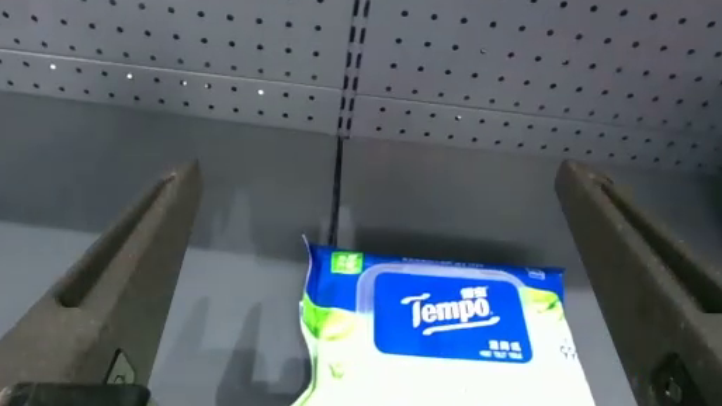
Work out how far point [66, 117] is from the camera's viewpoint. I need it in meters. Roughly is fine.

About 0.44 m

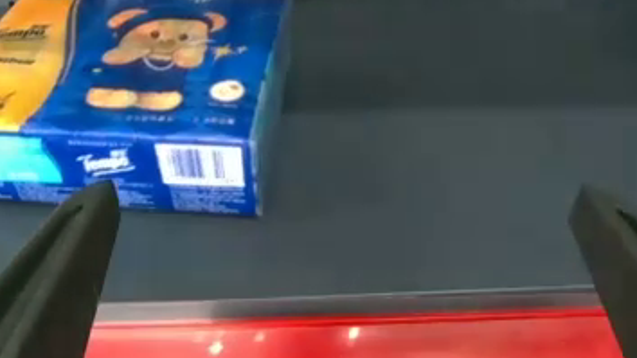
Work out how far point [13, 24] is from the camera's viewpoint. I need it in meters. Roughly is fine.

About 0.33 m

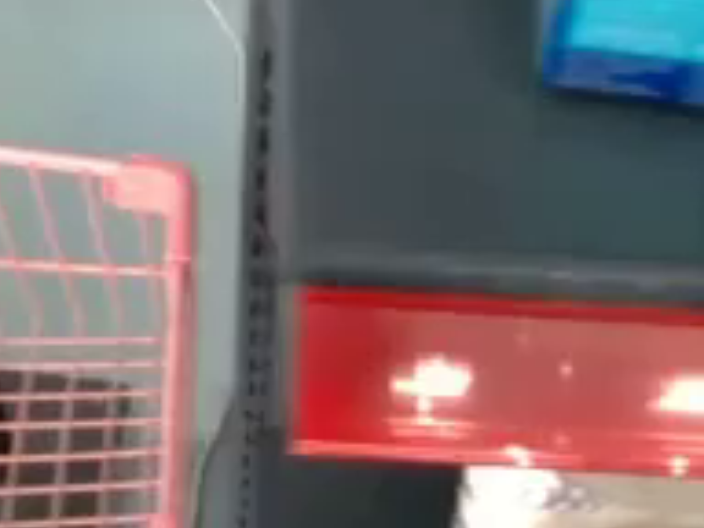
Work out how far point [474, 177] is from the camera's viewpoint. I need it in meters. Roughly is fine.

About 0.31 m

